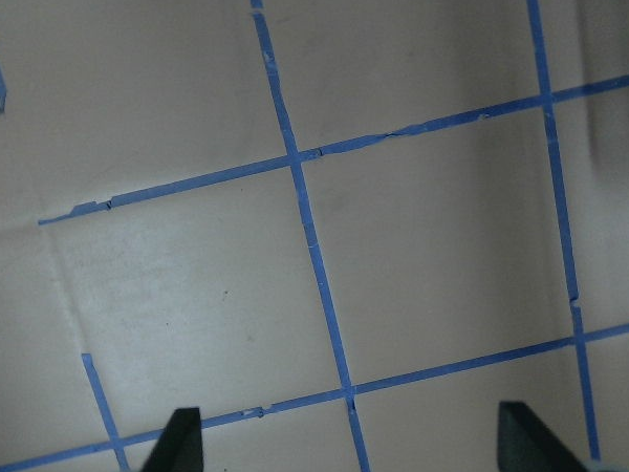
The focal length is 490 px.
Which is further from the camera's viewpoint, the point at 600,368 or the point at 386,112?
the point at 600,368

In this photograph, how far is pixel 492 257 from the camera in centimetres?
47.5

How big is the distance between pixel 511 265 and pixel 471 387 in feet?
0.431

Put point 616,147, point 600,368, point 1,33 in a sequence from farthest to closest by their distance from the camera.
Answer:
point 600,368, point 616,147, point 1,33

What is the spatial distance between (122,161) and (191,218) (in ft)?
0.269

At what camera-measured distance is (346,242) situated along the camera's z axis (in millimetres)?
469

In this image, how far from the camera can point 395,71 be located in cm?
44.2

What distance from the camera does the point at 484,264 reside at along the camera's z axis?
1.562 feet

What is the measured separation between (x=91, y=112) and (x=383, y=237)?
0.293 metres

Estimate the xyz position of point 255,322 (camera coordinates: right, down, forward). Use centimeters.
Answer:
(-5.9, 8.6, 48.2)

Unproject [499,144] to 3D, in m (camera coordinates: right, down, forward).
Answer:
(0.172, -0.085, 0.456)

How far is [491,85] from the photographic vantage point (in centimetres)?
44.6

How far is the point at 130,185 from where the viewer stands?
45.5cm

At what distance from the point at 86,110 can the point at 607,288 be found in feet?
1.725

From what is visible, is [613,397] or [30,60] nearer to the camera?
[30,60]

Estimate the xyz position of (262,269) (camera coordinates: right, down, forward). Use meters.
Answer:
(-0.050, 0.032, 0.472)

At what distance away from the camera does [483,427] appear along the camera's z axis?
507 mm

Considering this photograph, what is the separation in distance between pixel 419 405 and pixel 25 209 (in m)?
0.432

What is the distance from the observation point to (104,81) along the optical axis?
17.26 inches

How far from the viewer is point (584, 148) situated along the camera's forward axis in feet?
1.502

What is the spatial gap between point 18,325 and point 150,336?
0.130 metres

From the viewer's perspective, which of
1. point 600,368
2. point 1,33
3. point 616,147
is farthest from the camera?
point 600,368
